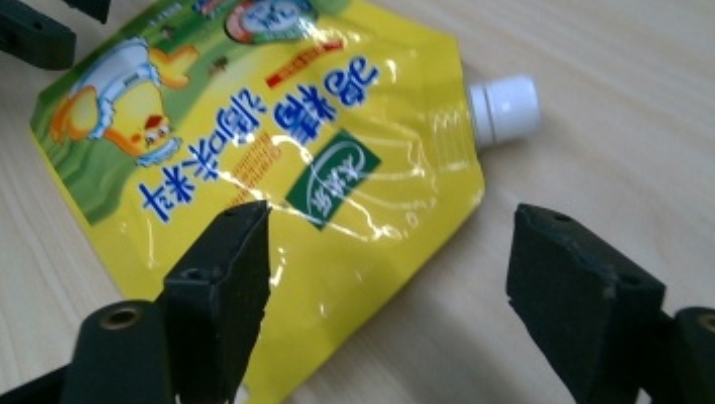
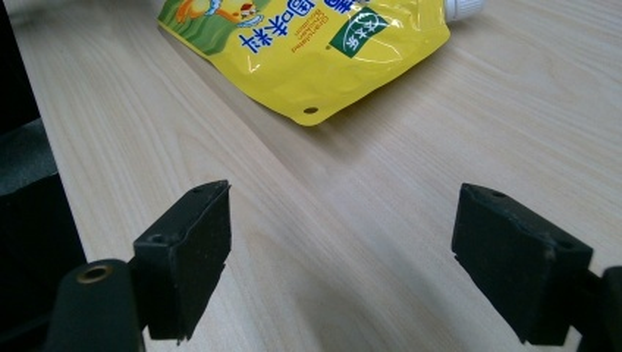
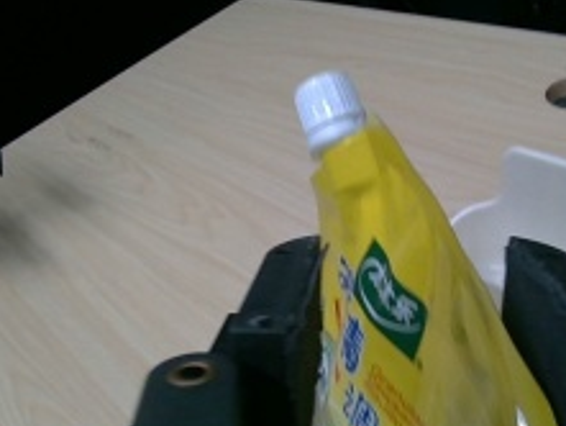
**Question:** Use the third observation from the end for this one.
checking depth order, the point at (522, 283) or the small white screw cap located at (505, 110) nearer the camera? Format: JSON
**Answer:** {"estimate": "point at (522, 283)"}

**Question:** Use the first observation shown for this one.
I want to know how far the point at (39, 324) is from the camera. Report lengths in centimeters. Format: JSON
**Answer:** {"estimate_cm": 16.5}

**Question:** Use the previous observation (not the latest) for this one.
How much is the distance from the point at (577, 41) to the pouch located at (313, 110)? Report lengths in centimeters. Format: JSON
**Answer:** {"estimate_cm": 15.3}

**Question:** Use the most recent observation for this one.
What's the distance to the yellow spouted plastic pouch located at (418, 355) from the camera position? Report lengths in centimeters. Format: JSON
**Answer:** {"estimate_cm": 7.5}

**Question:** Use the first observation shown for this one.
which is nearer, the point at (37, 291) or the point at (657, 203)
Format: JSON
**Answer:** {"estimate": "point at (657, 203)"}

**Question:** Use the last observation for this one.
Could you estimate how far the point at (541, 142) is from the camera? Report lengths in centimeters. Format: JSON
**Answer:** {"estimate_cm": 40.7}

